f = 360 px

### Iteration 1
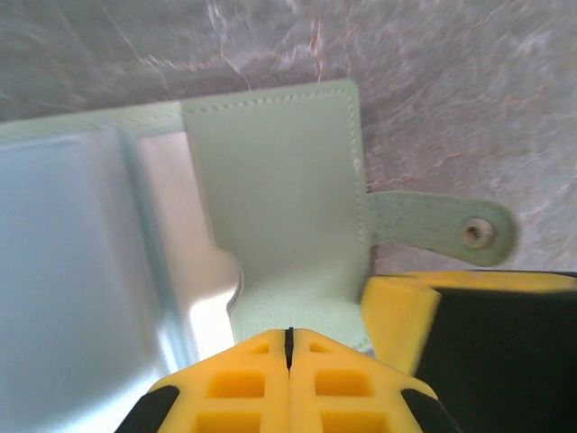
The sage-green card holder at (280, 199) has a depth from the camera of 117 millimeters.
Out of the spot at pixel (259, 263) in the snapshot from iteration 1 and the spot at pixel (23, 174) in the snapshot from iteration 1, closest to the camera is the spot at pixel (23, 174) in the snapshot from iteration 1.

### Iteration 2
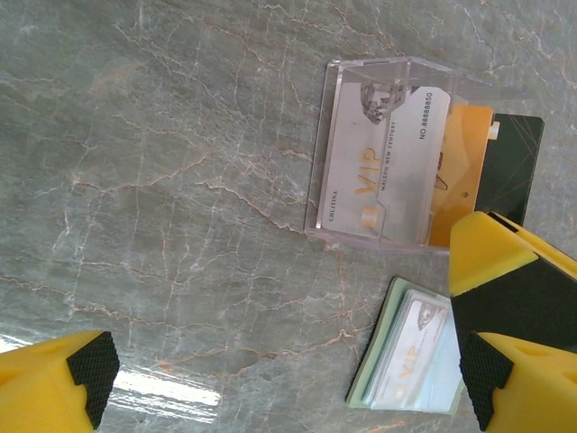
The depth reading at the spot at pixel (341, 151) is 209 millimeters.
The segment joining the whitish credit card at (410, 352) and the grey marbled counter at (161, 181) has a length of 232 millimeters.
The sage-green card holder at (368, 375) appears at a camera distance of 270 millimeters.
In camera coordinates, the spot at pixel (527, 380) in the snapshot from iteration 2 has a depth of 70 millimeters.

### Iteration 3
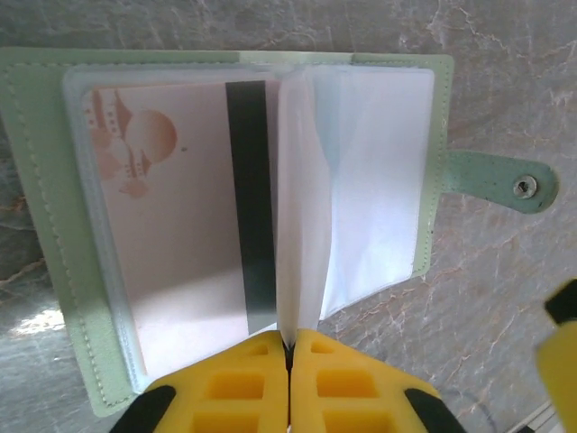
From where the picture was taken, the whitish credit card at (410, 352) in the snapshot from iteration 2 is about 282 millimeters away.

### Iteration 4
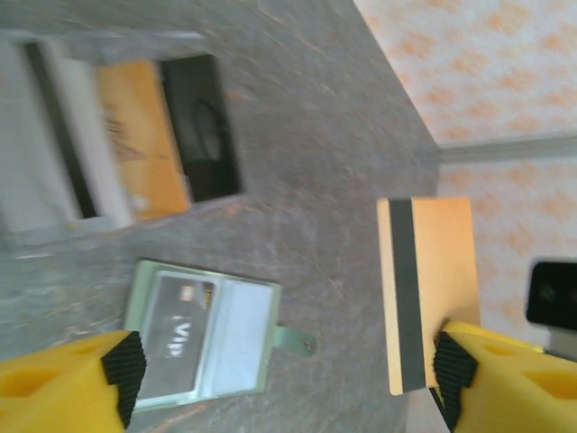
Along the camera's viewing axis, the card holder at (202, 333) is 290 millimeters out.
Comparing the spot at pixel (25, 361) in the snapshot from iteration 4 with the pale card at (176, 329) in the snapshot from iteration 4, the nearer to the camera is the spot at pixel (25, 361) in the snapshot from iteration 4.
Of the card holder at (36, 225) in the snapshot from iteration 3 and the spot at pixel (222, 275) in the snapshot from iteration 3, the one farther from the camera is the spot at pixel (222, 275) in the snapshot from iteration 3.
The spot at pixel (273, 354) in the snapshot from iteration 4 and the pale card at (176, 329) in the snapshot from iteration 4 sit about 128 millimeters from each other.
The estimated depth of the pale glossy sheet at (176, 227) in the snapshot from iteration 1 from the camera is 99 millimeters.
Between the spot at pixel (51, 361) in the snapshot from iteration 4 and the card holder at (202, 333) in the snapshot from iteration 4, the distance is 228 millimeters.
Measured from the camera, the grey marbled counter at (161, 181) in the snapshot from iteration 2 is 170 millimeters away.
